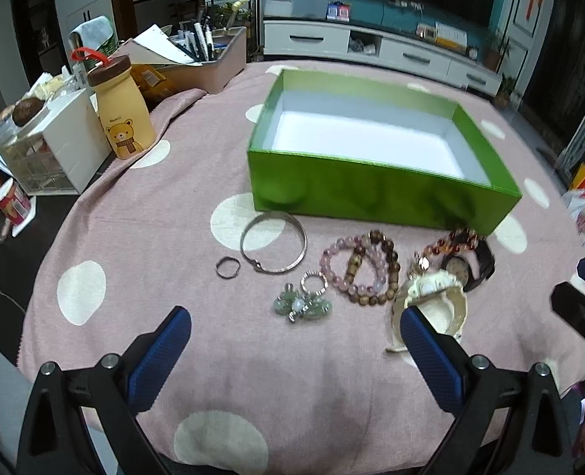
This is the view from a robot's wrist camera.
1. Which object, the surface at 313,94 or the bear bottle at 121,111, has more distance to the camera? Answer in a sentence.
I'd go with the surface at 313,94.
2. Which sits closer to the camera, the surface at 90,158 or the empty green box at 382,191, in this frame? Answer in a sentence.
The empty green box at 382,191 is nearer.
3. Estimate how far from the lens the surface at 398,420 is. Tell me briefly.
Approximately 14.5 centimeters.
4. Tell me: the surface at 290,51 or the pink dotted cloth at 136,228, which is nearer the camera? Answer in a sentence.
The closer one is the pink dotted cloth at 136,228.
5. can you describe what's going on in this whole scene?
a table with a pinkish dotted cloth has an open, empty green box on it, with bracelets, rings and hair accessories scattered in front. a bear bottle and a box of pens sit toward the back left, and black gripper fingers reach in from the bottom corners.
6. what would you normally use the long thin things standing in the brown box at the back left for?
writing or drawing
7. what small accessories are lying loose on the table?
there are beaded bracelets, a thin open bangle, a couple of rings, a small teal-grey piece, a whitish claw-like clip and a dark curved item.
